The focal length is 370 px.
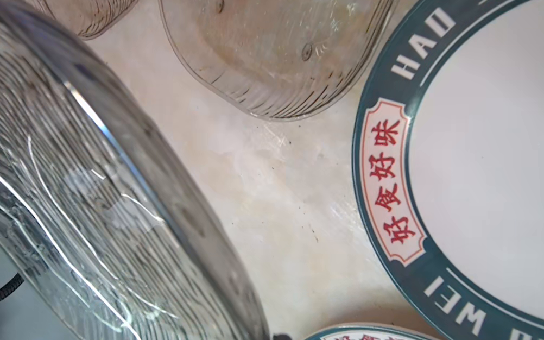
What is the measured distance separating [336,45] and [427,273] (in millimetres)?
119

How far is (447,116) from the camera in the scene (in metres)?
0.170

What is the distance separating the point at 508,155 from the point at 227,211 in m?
0.172

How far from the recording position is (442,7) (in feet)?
0.494

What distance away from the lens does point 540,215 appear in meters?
0.163

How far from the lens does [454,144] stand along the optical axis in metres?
0.172

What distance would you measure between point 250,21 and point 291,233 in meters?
0.126

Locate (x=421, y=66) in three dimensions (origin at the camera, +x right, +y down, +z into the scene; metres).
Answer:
(0.067, -0.044, 0.164)

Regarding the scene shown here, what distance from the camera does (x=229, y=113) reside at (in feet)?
0.788

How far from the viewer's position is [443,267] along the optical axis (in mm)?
185

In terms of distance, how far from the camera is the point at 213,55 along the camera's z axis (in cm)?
23.5

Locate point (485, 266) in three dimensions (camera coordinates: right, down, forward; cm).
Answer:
(10.1, 4.2, 17.7)

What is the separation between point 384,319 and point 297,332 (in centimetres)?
6.5

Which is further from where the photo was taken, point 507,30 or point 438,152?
point 438,152

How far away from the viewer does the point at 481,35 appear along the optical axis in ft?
0.502

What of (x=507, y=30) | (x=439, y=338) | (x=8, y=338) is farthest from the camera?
(x=8, y=338)

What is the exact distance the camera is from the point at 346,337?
0.721 feet

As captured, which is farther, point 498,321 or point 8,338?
point 8,338

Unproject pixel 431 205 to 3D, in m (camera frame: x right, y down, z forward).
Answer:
(0.078, 0.016, 0.183)

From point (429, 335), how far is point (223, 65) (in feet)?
0.612

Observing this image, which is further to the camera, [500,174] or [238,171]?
[238,171]

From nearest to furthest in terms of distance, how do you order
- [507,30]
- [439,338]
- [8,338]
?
[507,30]
[439,338]
[8,338]
